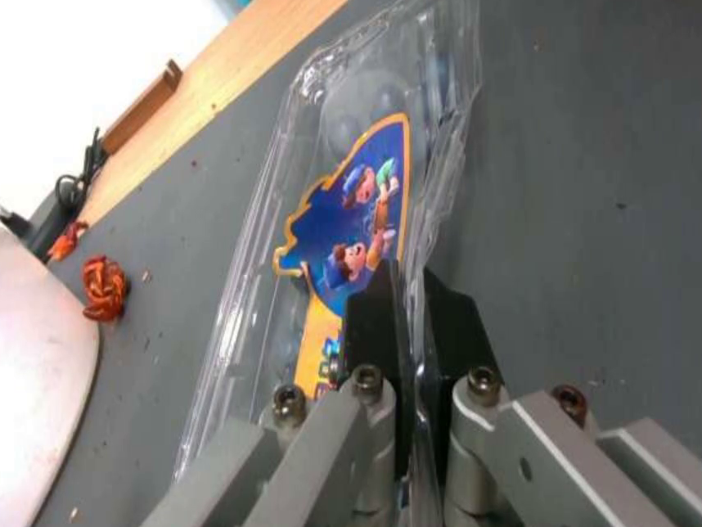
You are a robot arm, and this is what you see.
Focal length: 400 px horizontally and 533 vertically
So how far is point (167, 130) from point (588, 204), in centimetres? About 49.1 centimetres.
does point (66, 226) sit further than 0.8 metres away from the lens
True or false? False.
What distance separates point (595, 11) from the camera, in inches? Close to 6.4 inches.
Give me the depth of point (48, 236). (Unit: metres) The depth is 0.566 metres.
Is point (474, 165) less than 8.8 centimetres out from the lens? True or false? False.
